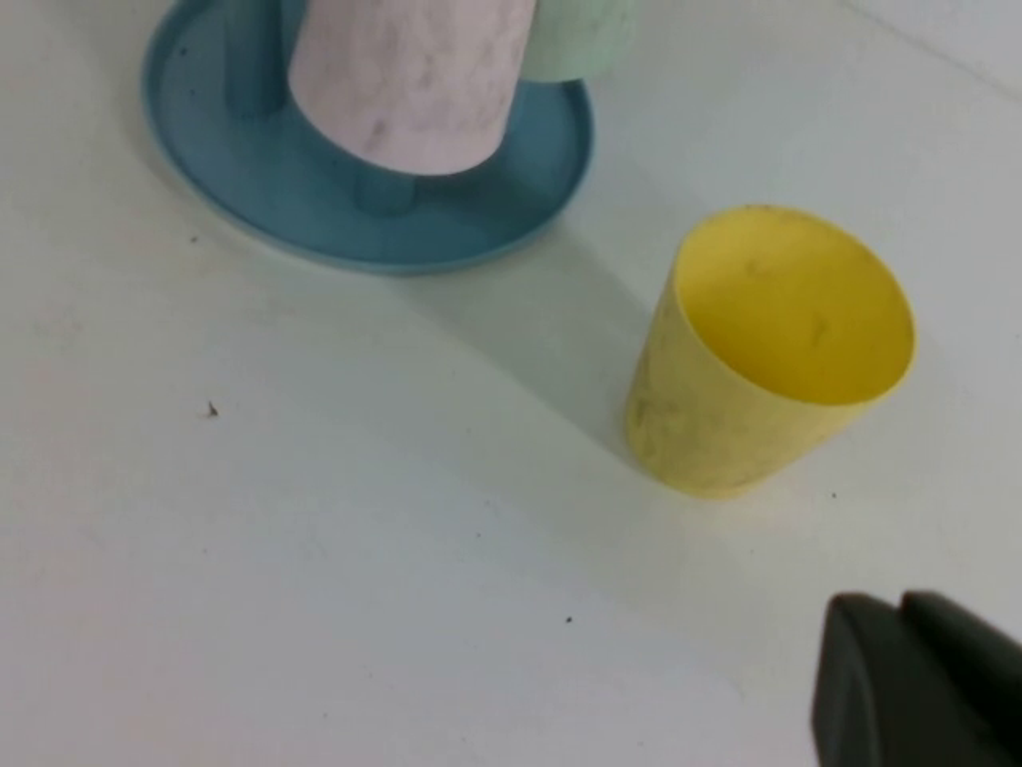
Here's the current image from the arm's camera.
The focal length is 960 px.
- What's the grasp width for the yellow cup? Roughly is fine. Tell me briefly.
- 10 cm
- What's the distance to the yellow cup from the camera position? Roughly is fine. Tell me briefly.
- It's about 34 cm away.
